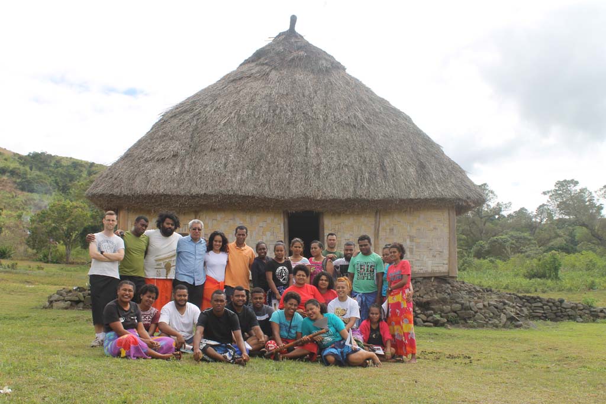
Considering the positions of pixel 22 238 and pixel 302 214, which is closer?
pixel 302 214

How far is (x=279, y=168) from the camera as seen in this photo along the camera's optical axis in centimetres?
991

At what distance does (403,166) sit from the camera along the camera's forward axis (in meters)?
10.5

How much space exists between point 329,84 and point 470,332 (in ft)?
20.3

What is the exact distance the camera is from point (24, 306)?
10031mm

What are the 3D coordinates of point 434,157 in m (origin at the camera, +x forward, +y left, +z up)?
(11.13, -2.72, 0.92)

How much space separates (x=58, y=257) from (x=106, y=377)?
20.7 meters

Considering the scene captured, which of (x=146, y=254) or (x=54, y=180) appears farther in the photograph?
(x=54, y=180)

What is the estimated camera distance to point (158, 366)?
4.57m

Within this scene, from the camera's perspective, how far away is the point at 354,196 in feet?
32.0

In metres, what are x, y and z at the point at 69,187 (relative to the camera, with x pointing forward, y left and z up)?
(36.25, 15.75, 0.96)

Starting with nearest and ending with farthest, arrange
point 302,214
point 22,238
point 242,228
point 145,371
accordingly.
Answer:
point 145,371
point 242,228
point 302,214
point 22,238

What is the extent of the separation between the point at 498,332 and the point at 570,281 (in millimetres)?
8493

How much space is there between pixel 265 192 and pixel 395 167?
2.62 meters

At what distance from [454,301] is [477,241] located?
2119cm

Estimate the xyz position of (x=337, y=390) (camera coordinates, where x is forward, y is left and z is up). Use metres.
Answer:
(4.25, -0.27, -1.49)

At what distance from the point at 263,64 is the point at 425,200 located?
5.29 meters

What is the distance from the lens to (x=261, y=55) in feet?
43.7

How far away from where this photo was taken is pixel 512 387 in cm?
488

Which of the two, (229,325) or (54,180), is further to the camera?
(54,180)

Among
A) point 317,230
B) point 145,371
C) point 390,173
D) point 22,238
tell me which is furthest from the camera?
point 22,238

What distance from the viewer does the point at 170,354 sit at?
5.05 meters

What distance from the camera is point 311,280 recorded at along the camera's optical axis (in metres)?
6.68
